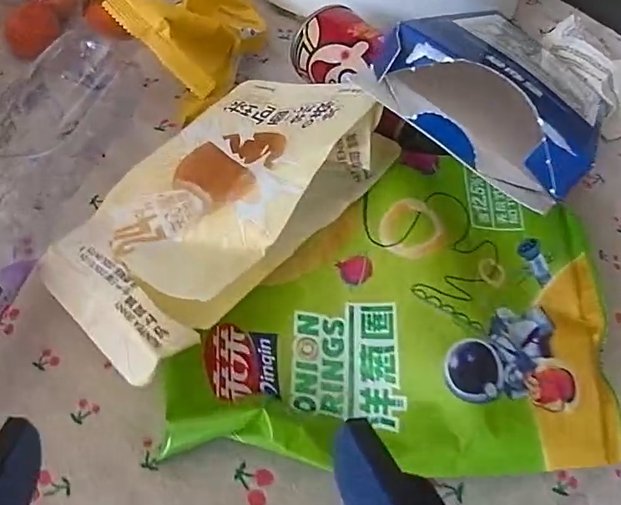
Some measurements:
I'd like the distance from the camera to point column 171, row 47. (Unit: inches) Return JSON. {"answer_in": 9.5}
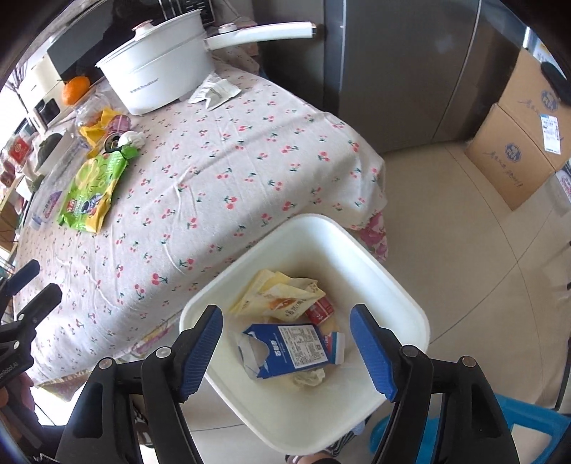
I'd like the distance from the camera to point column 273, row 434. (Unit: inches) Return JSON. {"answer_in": 6.8}
